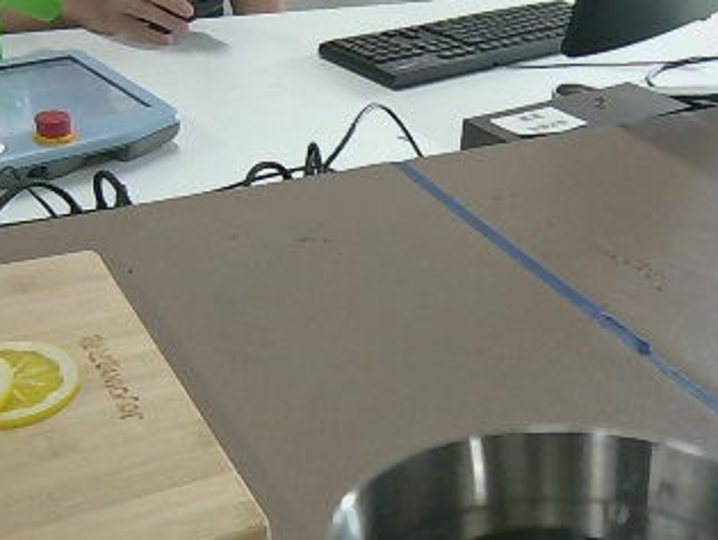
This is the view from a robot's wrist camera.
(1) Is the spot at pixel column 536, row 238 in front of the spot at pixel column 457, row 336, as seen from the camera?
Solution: no
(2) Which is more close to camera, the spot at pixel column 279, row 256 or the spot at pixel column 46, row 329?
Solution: spot at pixel column 46, row 329
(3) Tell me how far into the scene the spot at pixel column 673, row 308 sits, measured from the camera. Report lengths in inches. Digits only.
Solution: 23.2
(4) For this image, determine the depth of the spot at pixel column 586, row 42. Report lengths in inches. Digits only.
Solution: 35.0
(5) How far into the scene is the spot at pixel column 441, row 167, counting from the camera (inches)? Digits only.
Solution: 29.5
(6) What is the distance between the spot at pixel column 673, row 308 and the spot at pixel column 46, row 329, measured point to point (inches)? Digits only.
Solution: 13.1
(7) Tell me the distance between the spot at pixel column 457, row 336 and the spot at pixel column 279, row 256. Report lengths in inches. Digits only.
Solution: 4.9
